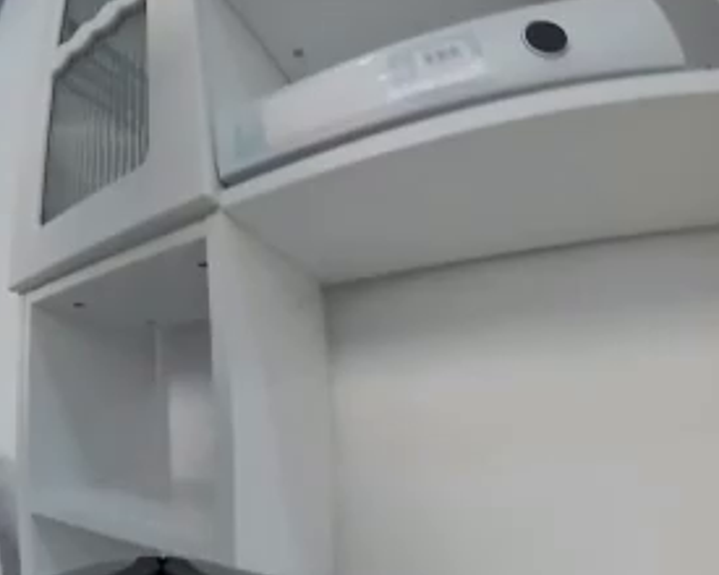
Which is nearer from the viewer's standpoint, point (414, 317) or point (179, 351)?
point (414, 317)

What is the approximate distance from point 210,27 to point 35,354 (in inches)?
15.75

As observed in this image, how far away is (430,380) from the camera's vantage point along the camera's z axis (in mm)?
468

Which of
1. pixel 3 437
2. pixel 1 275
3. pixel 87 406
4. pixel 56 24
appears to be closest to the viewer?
pixel 87 406

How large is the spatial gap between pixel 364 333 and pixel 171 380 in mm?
302

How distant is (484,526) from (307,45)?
2.045ft

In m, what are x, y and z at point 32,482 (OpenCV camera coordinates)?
(-0.328, 0.204, 0.281)

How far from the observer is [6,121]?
984mm

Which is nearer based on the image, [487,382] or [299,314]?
[299,314]

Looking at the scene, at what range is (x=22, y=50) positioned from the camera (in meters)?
1.071

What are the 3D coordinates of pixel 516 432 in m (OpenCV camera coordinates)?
(0.174, 0.144, 0.433)

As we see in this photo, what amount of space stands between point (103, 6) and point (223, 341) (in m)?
0.504

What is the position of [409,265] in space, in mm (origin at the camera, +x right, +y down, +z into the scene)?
(56, -25, 481)

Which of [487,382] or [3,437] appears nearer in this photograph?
[487,382]

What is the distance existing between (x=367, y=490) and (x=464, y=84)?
16.02 inches

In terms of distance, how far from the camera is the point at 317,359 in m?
0.439

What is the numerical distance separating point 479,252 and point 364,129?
23.8cm

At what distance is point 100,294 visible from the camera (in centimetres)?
35.8

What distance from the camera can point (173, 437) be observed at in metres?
0.521

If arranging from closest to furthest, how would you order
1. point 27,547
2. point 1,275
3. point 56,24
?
point 27,547 < point 56,24 < point 1,275

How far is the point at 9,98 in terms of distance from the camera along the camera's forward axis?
40.04 inches

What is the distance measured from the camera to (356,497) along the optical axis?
1.473 feet

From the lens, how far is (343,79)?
278 millimetres
